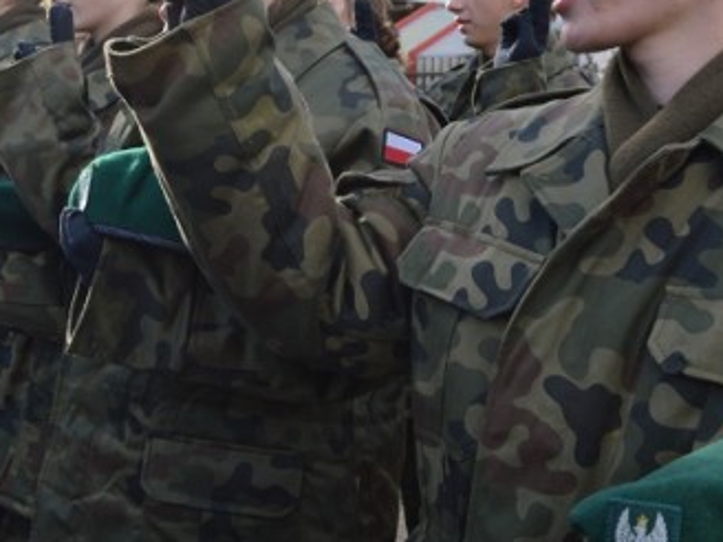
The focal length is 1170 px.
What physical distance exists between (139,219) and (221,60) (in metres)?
0.51

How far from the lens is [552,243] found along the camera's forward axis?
149 cm

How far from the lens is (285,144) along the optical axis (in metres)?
1.63

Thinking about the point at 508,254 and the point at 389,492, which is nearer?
the point at 508,254

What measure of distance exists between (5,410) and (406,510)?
1096 mm

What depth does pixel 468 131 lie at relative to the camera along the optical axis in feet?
5.73

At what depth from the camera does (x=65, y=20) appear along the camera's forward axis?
275 cm

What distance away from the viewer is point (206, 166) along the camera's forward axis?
1603 millimetres

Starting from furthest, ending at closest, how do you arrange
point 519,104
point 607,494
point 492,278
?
point 519,104 > point 492,278 > point 607,494

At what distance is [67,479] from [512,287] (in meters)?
1.21

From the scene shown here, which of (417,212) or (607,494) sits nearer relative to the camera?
(607,494)

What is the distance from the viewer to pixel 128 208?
6.65 feet

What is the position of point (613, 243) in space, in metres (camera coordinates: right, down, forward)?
(0.30, -0.03, 1.40)

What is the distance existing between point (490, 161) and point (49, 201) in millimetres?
1338

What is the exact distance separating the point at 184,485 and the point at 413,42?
11650mm

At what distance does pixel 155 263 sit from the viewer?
6.98 ft

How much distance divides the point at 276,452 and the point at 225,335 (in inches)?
10.0

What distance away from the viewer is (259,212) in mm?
1615

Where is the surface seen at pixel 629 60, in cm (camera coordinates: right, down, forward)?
(36, -28, 156)

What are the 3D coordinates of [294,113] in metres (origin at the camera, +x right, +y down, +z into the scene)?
(-0.10, -0.23, 1.66)

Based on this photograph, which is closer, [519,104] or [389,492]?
[519,104]

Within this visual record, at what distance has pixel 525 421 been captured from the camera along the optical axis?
4.59 ft

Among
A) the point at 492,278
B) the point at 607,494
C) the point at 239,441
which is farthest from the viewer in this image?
the point at 239,441
